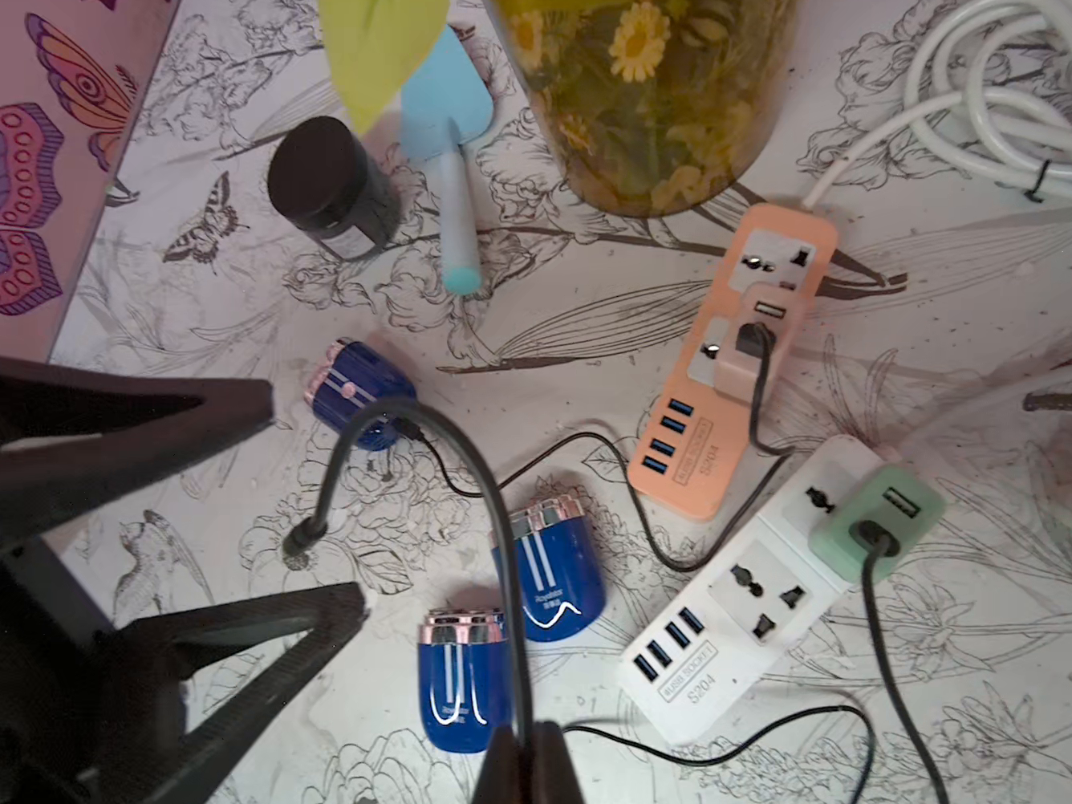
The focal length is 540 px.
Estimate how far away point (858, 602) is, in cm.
27.0
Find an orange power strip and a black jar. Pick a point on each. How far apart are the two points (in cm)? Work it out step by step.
Orange power strip: pixel (770, 265), depth ≈ 28.3 cm
Black jar: pixel (331, 191), depth ≈ 34.6 cm
Difference in the image plane ≈ 26.0 cm
Depth difference = 34.6 − 28.3 = 6.3 cm
Total distance = √(difference in the image plane² + depth difference²) = √(26.0² + 6.3²) = 26.8 cm
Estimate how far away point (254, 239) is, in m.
0.446
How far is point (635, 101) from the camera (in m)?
0.252
